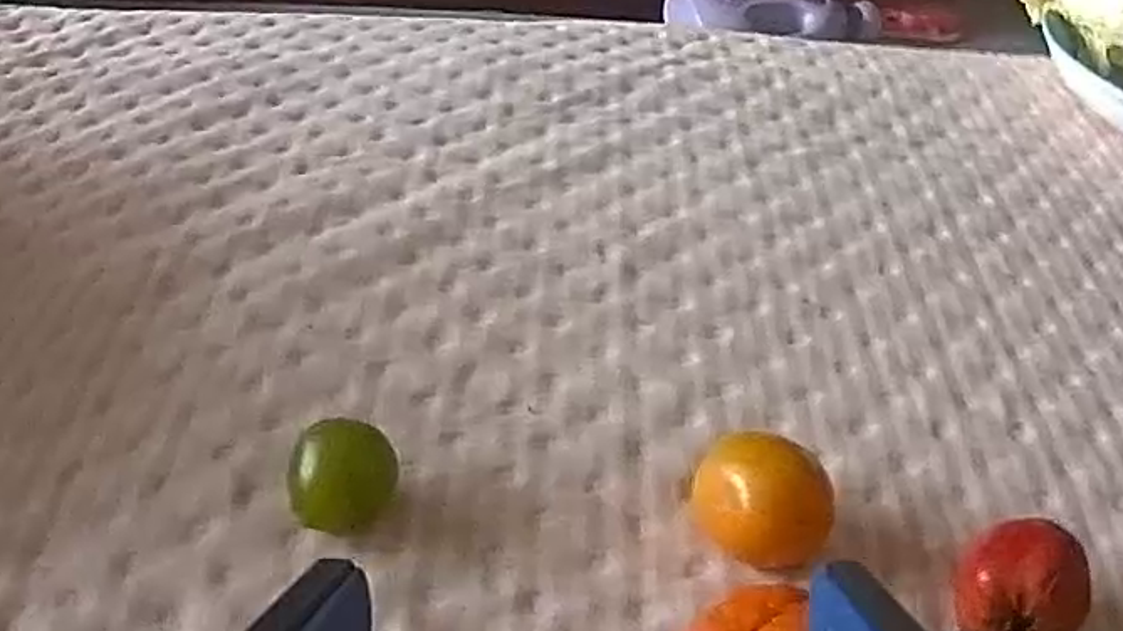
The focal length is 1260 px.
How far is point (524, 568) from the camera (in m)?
0.308
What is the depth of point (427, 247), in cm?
43.5
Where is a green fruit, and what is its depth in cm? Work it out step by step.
Location: (346, 465)
Edge pixels: (287, 476), (398, 476)
Size in pixels = 398 − 287 = 111 px
Physical size ≈ 2.8 cm
Distance = focal length × physical size ÷ size in pixels = 1260 × 2.8 ÷ 111 = 31.8 cm
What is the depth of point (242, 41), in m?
0.580
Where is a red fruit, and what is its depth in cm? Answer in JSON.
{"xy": [1018, 579], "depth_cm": 27.7}
